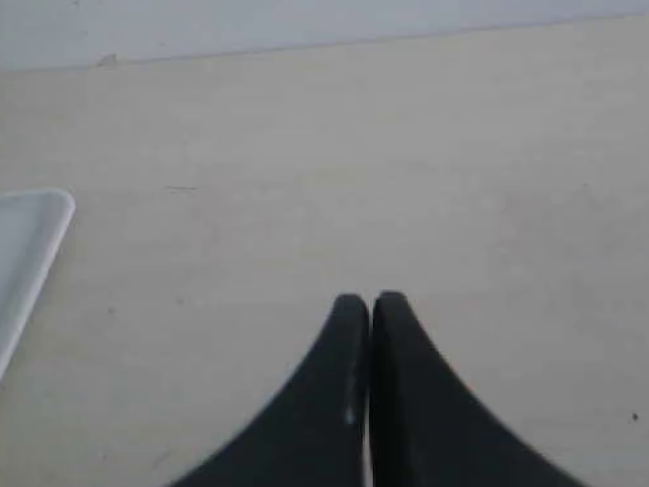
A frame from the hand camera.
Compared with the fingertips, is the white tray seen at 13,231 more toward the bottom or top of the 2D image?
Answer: top
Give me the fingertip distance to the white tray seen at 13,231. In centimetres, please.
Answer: 40.3
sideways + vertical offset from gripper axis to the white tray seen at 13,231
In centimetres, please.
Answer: left: 24.3, then down: 12.1
